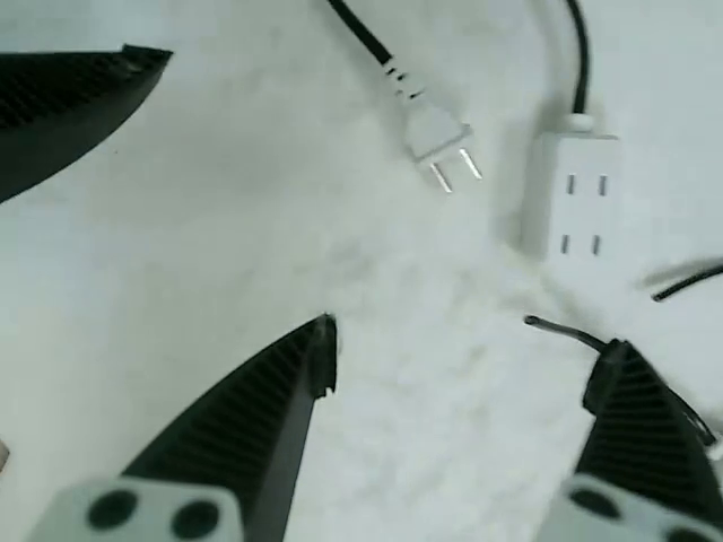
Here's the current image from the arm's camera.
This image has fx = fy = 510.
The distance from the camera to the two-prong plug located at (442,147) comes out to 8 inches.
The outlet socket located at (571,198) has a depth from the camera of 8 inches.
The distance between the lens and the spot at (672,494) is 3 inches.
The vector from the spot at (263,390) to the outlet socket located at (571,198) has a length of 6 inches.
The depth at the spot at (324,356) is 5 inches.
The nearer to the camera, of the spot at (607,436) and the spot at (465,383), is the spot at (607,436).
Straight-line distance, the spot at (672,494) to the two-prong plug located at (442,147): 6 inches.
